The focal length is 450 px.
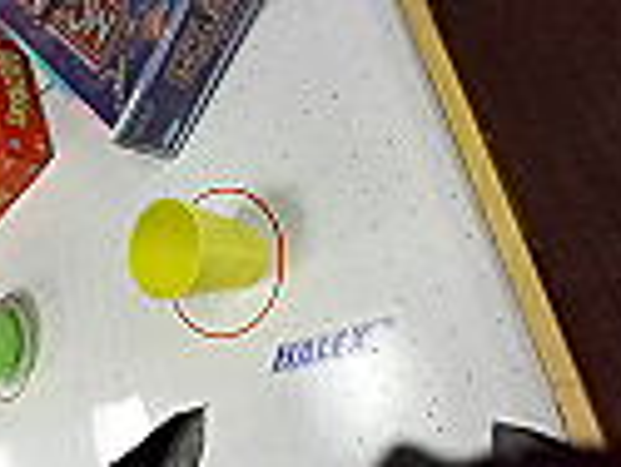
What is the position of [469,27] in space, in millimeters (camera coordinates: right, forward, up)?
(347, 1014, 454)

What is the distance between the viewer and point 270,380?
1.049 feet

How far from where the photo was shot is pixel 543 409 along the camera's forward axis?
0.236 meters

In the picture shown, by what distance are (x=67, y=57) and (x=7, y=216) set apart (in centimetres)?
25.9

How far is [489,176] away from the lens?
0.814ft

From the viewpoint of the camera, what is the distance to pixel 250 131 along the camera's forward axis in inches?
14.08

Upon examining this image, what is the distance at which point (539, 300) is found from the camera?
0.759 feet

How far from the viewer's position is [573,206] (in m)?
0.881

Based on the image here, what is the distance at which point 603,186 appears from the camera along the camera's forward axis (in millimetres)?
861

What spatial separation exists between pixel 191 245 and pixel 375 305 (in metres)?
0.145

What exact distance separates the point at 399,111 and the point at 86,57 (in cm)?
27.5

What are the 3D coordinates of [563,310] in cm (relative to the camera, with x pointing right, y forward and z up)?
(47.2, 87.8, -14.5)

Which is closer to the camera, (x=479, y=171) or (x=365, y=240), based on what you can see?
(x=479, y=171)

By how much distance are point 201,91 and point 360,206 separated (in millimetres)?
175

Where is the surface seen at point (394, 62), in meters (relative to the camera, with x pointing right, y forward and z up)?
(0.055, 0.301, 0.114)

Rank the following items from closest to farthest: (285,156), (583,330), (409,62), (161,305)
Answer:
(409,62) → (285,156) → (161,305) → (583,330)

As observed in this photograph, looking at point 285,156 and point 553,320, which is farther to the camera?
point 285,156

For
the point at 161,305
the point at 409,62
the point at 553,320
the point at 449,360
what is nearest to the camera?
the point at 553,320

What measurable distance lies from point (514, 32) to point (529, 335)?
91.6cm

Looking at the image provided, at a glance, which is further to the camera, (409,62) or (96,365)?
(96,365)

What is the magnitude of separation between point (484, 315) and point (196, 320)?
219mm

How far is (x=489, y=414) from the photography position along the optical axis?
248 millimetres

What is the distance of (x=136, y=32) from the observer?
344 millimetres
